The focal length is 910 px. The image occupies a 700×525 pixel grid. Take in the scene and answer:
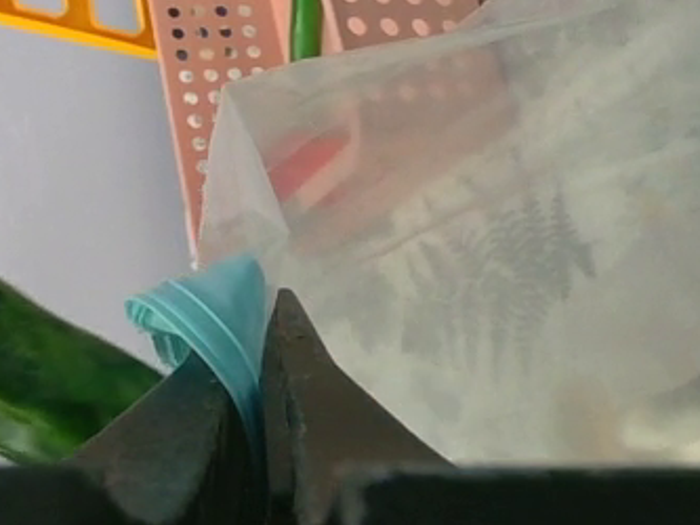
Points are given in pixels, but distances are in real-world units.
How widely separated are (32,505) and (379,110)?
311 mm

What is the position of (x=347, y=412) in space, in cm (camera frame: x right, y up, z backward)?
(-0.1, -1.5, -9.4)

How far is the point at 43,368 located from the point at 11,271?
690 millimetres

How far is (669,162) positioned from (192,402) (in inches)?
9.93

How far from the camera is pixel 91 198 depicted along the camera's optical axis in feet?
2.775

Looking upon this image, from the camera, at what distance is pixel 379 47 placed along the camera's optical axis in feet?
1.105

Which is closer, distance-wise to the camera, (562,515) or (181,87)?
(562,515)

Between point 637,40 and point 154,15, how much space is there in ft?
1.075

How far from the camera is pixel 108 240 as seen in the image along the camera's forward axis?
85.0cm

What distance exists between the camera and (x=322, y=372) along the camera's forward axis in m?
0.106

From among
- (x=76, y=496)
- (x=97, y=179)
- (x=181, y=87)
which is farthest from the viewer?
(x=97, y=179)

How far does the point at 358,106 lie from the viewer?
33.7 cm

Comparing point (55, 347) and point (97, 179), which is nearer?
point (55, 347)

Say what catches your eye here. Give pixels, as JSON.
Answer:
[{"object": "bag", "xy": [629, 169]}]

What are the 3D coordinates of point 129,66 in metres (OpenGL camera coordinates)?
(-0.221, 0.195, -0.878)

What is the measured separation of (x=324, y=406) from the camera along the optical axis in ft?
0.314

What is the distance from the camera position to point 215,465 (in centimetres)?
8.1

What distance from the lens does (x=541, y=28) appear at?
1.100 feet
